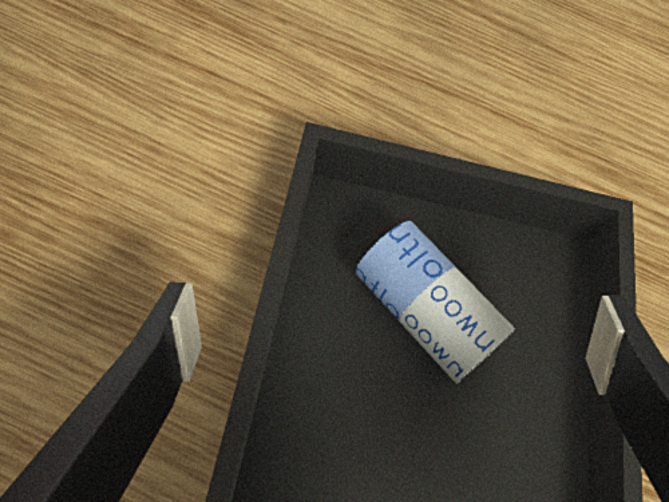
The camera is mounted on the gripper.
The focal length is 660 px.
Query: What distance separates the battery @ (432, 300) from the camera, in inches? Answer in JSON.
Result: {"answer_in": 8.0}
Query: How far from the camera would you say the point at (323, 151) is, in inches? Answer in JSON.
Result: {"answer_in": 9.3}
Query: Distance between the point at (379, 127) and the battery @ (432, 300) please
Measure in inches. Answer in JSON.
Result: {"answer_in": 3.6}
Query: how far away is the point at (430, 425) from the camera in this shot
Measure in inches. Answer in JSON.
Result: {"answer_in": 8.3}
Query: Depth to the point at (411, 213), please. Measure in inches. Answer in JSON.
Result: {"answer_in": 9.7}
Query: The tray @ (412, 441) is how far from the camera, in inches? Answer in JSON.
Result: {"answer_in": 8.2}
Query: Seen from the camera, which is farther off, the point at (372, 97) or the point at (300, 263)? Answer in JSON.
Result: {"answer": "point at (372, 97)"}
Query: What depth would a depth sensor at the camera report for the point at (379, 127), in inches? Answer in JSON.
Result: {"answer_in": 10.5}
